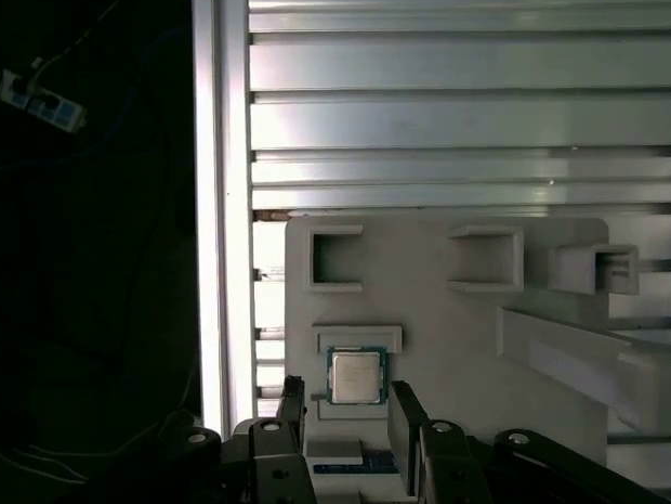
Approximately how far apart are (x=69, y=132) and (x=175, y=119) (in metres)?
0.277

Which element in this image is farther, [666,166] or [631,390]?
[666,166]

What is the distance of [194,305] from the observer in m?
1.111

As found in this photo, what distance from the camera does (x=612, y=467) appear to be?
29.4 cm

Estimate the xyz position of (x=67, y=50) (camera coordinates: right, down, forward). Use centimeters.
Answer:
(-69.5, -52.3, 110.2)

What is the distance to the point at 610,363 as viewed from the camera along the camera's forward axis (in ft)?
0.568

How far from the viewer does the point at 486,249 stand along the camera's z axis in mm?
286

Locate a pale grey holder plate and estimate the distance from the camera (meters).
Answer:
(450, 340), 0.285 meters

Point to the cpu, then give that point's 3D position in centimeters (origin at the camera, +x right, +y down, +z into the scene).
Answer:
[355,375], at (1.3, 7.8, 26.9)

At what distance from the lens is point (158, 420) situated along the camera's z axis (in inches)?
43.56

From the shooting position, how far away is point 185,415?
3.634 feet

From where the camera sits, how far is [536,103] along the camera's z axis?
296mm

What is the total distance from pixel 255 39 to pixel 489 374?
276 mm

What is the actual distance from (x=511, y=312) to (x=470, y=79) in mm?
158

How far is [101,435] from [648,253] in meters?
1.260

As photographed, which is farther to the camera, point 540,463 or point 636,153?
point 636,153

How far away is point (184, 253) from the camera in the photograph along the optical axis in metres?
1.111

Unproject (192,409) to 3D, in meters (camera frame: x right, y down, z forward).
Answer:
(-0.377, 0.413, 1.108)

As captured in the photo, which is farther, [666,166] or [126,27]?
[126,27]
